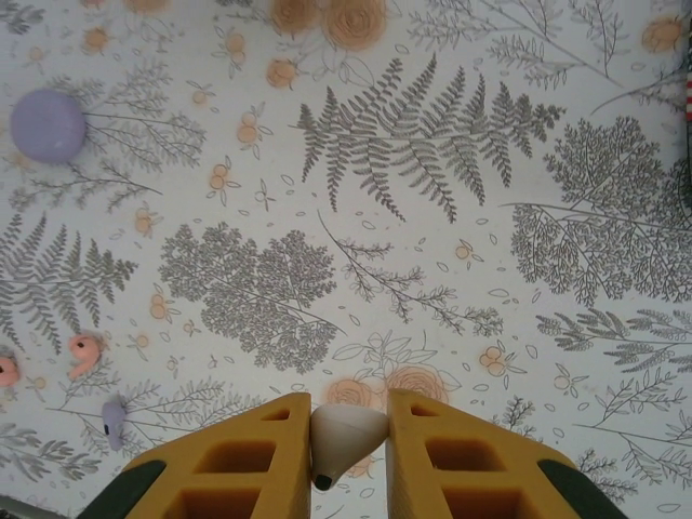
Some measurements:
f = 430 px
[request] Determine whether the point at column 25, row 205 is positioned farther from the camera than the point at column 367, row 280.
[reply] yes
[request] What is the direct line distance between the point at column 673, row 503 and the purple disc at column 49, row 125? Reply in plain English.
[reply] Measured in 3D, the distance from the point at column 673, row 503 to the purple disc at column 49, row 125 is 443 mm.
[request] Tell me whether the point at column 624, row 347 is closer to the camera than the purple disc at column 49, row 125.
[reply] yes
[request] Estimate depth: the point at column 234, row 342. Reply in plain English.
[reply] The camera's distance to the point at column 234, row 342 comes out to 280 mm.
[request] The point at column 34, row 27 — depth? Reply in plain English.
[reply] By my estimate, the point at column 34, row 27 is 303 mm from the camera.
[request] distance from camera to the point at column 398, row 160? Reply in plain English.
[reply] By my estimate, the point at column 398, row 160 is 261 mm from the camera.
